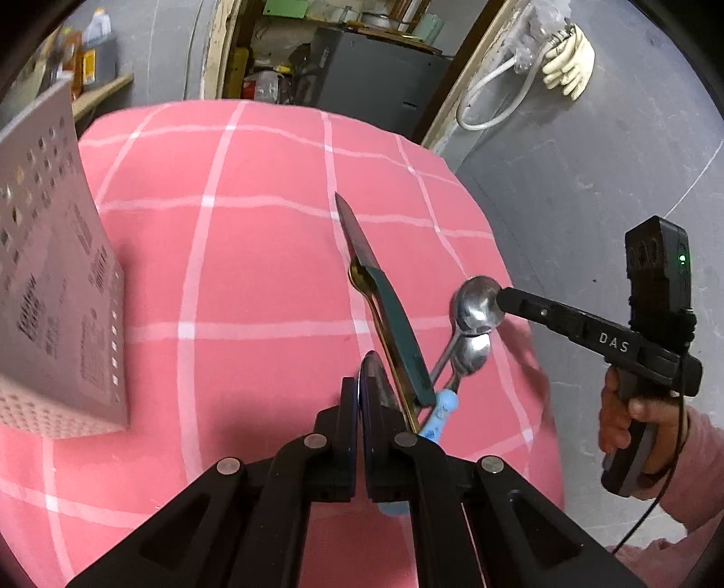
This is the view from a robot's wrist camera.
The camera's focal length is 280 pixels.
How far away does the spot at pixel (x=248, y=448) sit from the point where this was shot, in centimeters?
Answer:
12.0 centimeters
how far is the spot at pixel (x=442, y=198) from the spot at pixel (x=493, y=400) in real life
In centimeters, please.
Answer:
22.9 centimeters
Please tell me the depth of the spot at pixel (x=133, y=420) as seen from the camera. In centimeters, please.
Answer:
10.2 centimeters
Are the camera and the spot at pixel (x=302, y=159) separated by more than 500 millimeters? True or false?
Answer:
false
